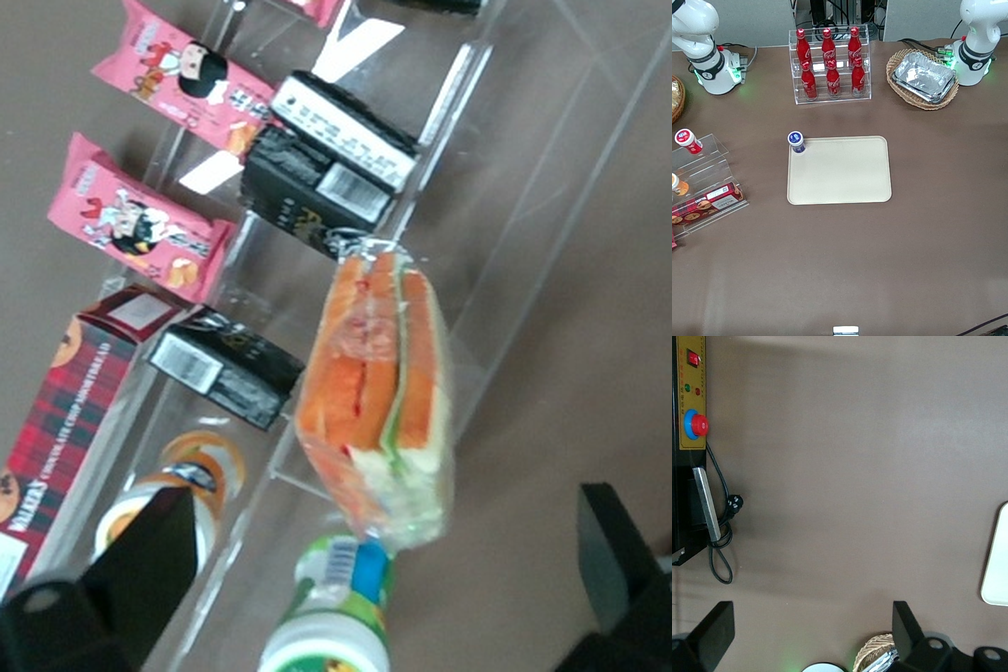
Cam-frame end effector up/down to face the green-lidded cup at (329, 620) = down
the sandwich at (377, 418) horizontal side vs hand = left
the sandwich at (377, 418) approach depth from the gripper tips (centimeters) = 7.0
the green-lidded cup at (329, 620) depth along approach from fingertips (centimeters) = 10.2
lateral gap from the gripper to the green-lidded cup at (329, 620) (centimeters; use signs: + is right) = -3.5
